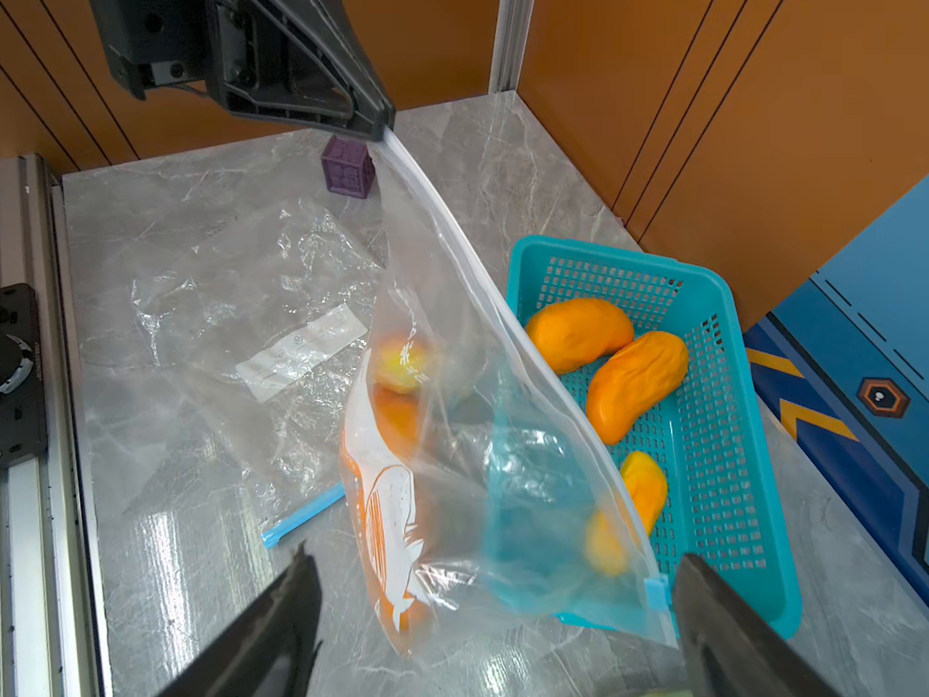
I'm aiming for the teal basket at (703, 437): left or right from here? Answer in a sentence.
Relative to the end effector, the teal basket at (703, 437) falls on the right.
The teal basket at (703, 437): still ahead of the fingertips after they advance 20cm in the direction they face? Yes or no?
yes
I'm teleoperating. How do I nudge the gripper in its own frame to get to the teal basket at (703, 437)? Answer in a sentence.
Measured from the fingertips in gripper coordinates, the teal basket at (703, 437) lies 22.3cm to the right, 22.5cm down and 31.9cm forward.
